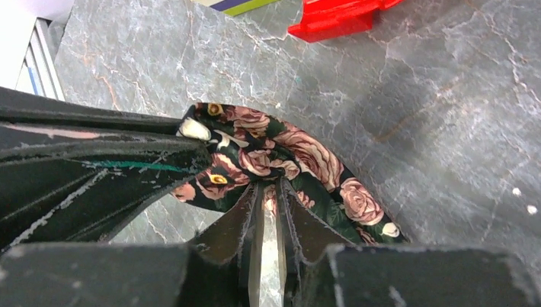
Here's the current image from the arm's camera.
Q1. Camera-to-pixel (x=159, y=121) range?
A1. Roughly 12.0cm from the viewpoint.

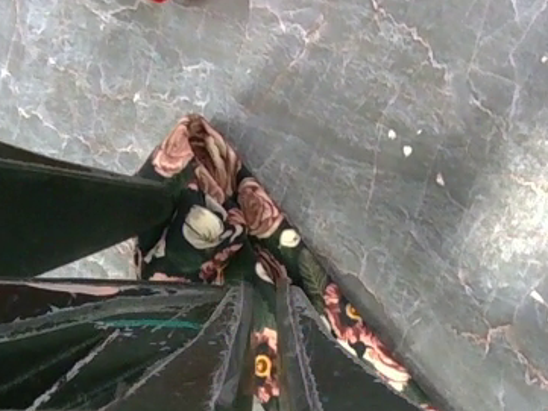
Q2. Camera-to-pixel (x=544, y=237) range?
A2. Roughly 17.0cm from the viewpoint.

